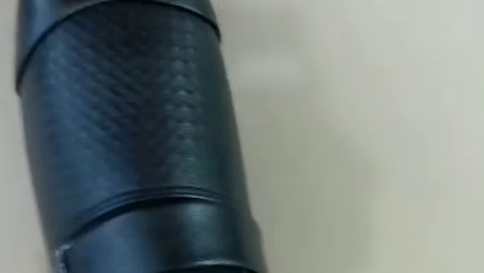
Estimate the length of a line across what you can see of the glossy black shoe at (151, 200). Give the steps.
True span ≈ 7.2 cm
Opposite edges: (41, 217), (245, 186)
Span in the image = √((245 - 41)² + (217 - 186)²) = 206 px
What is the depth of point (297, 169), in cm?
23.7
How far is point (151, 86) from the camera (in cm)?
16.7
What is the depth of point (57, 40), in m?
0.173
